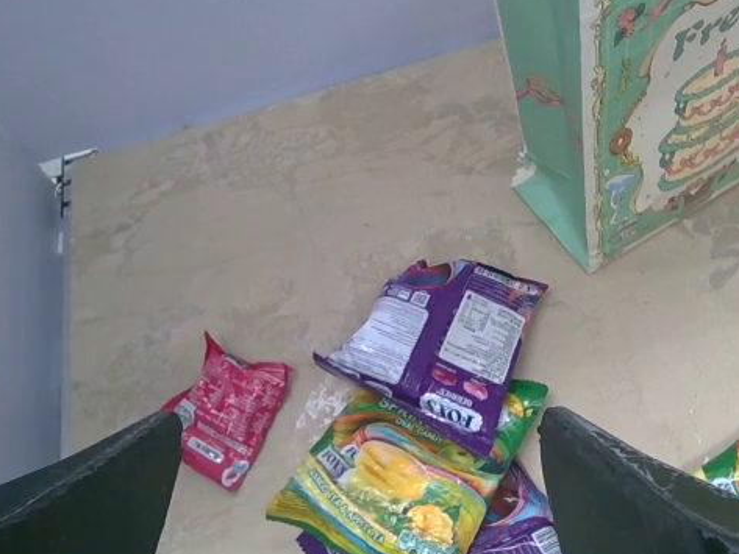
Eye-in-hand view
Input: camera to the spot at pixel column 341, row 369 longer than camera to the spot at pixel column 52, row 540? (Y/N)
Output: Y
Input: camera to the spot at pixel column 174, row 134 longer than camera to the spot at pixel column 692, row 303? (Y/N)
Output: Y
Input: camera to the spot at pixel column 58, row 39 longer than camera to the spot at pixel column 489, row 392? (Y/N)
Output: Y
